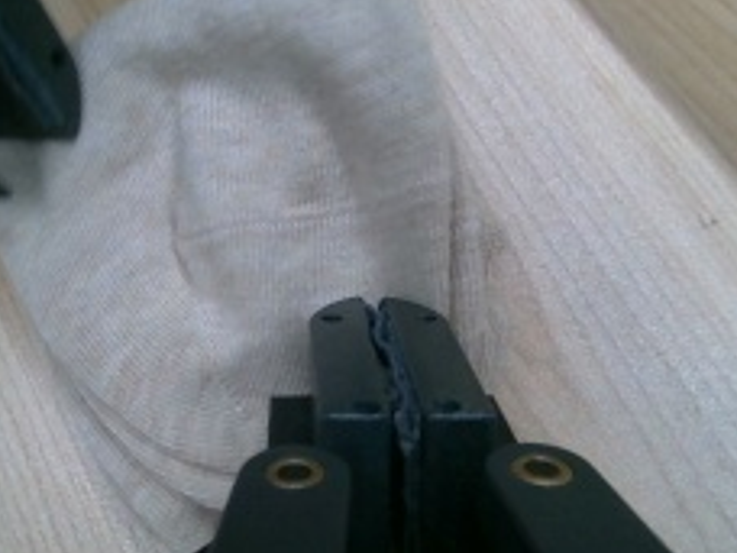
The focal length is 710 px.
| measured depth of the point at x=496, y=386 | 120 mm |
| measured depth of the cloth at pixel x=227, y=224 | 112 mm |
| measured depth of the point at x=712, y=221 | 129 mm |
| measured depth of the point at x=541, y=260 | 127 mm |
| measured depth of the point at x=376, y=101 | 109 mm |
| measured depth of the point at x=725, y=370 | 120 mm |
